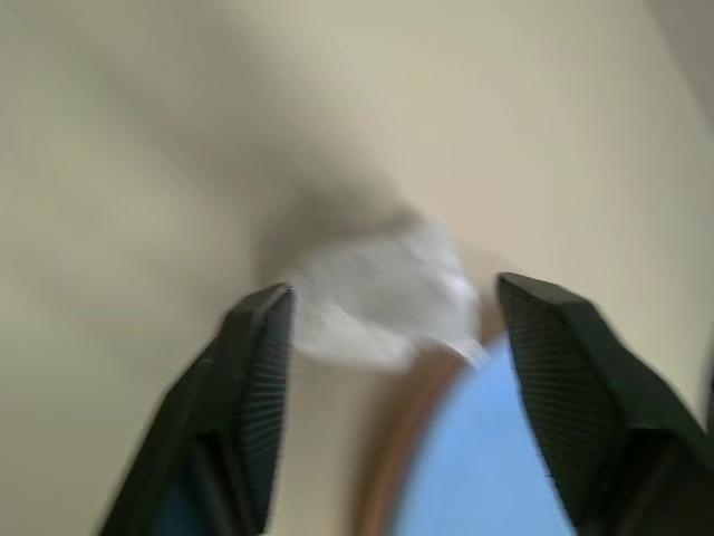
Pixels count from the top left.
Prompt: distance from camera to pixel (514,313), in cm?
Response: Roughly 9.3 cm.

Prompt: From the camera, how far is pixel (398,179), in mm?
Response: I'd say 200 mm.

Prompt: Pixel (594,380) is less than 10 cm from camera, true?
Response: yes

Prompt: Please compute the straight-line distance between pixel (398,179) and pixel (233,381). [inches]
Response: It's about 5.9 in.

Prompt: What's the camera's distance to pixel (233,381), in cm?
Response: 6.6 cm, roughly.

